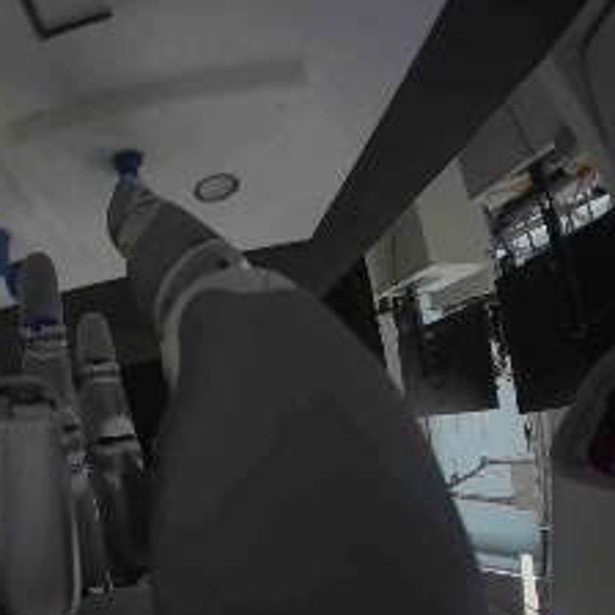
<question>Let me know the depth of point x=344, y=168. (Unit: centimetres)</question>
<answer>21.7 cm</answer>
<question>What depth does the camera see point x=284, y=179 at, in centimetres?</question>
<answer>20.3 cm</answer>
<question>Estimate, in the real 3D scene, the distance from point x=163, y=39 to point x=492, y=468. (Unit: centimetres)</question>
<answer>388.2 cm</answer>
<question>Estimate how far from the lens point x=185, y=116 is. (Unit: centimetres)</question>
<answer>12.8 cm</answer>
